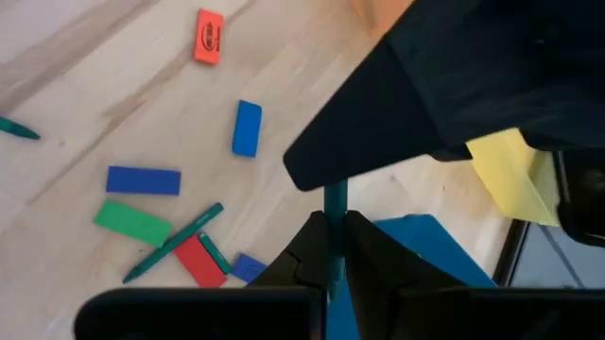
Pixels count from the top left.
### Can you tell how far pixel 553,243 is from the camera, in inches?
90.0 inches

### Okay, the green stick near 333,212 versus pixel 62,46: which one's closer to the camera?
The green stick near 333,212

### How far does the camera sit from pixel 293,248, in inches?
3.0 inches

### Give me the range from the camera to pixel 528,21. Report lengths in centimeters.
6.3 centimeters

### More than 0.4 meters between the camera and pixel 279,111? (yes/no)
No

